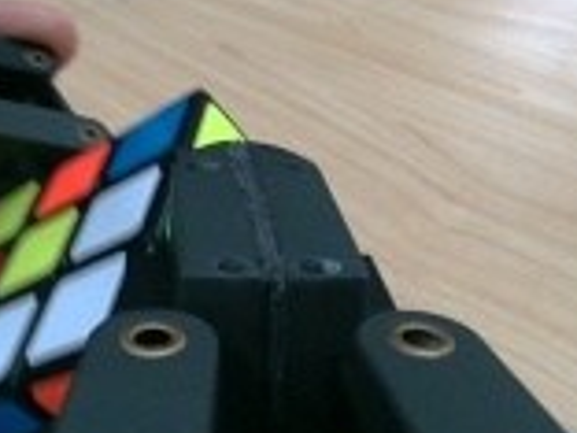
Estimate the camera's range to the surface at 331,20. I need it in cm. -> 45.1cm
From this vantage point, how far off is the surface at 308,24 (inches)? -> 17.7in
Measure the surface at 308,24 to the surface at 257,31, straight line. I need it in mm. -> 30mm
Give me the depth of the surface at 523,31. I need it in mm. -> 439mm
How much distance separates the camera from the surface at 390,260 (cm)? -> 30.8cm
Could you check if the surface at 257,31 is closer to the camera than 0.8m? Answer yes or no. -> yes
